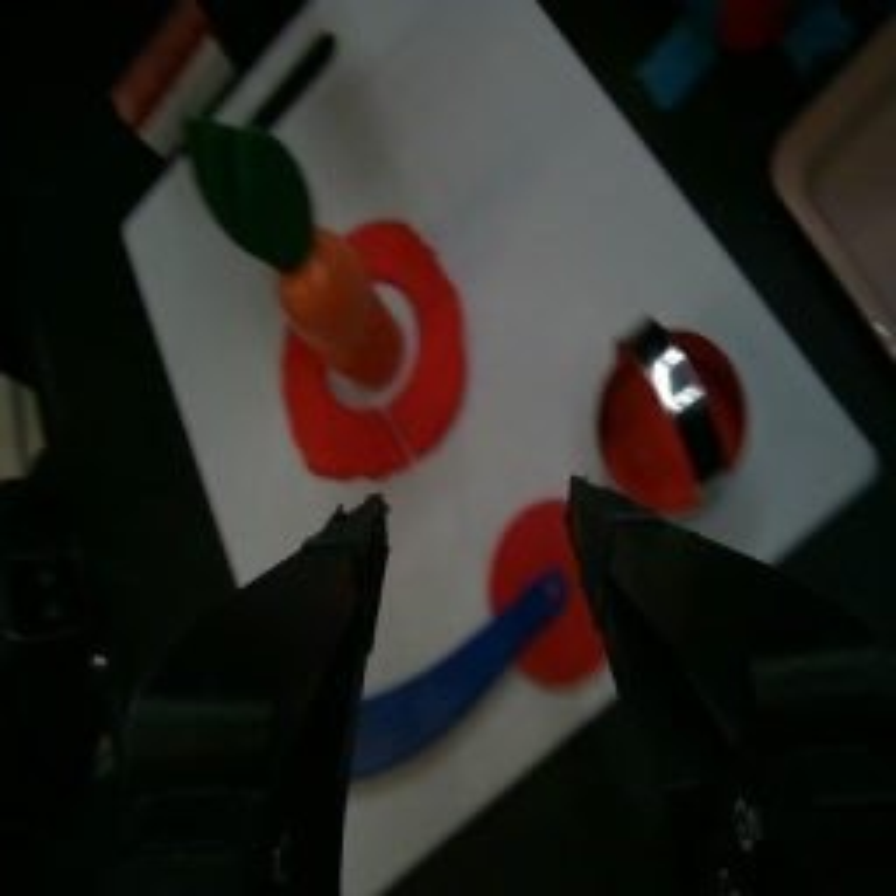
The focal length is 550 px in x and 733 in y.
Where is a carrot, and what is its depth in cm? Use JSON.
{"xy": [334, 299], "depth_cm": 24.0}
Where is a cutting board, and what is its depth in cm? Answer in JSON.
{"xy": [666, 250], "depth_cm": 25.9}
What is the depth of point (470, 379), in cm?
28.5
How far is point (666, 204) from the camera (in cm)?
26.3
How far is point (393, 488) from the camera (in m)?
0.292
